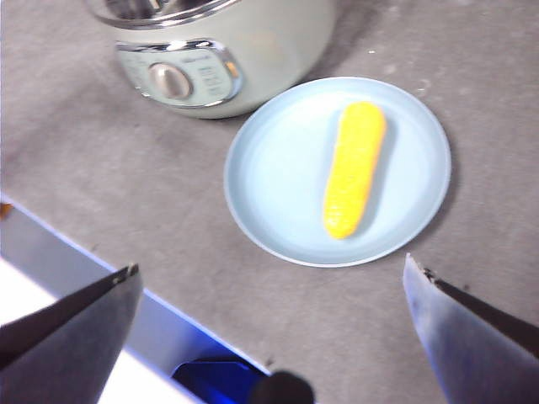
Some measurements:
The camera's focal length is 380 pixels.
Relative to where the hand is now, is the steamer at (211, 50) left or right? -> From what I can see, left.
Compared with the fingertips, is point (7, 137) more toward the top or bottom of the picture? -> Point (7, 137) is closer to the top edge than the fingertips.
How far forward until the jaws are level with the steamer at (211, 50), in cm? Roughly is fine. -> 23 centimeters or so.
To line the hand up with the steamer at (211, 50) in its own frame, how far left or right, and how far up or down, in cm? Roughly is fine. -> Shift 5 centimeters to the left and 7 centimeters up.
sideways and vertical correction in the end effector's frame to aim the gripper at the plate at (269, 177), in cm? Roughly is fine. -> To line the gripper up with the plate at (269, 177) in its own frame, it should move 1 centimeter to the left and 4 centimeters down.
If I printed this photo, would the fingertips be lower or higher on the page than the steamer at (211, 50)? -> In the photo, the fingertips appear lower than the steamer at (211, 50).
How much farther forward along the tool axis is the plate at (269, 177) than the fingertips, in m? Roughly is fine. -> 0.24 meters.
